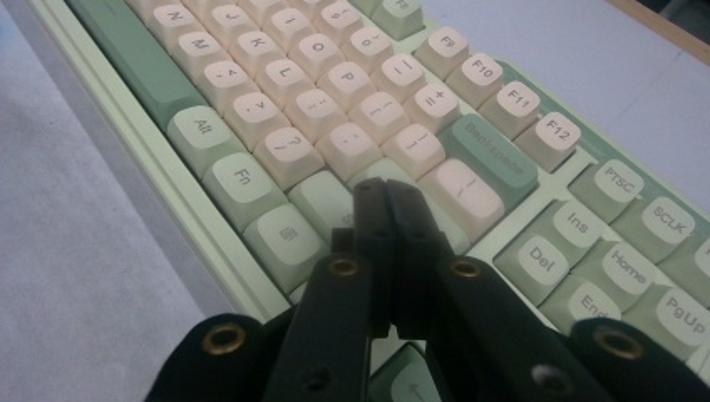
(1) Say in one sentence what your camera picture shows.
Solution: A black gripper is held over a computer keyboard with pale green, darker green and cream keys.
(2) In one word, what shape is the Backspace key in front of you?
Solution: Rectangular
(3) closer one? point (x=478, y=242) / point (x=670, y=92)
Tell me briefly.
Solution: That's point (x=478, y=242).
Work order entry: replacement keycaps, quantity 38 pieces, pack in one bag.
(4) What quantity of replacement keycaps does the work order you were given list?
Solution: 38 pieces
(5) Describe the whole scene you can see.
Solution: A keyboard with a light green case lies at an angle on a pale surface, with cream, light green and darker green keys. Black gripper fingers with brass-coloured pivots reach in from the bottom of the view and cover some of the keys.
(6) point (x=618, y=203) vs point (x=364, y=309), which is further away
Tell me briefly.
Solution: Point (x=618, y=203).
(7) please estimate depth for the keys at (x=335, y=108)
Roughly is fine. Tell me briefly.
Solution: 13 centimeters, roughly.
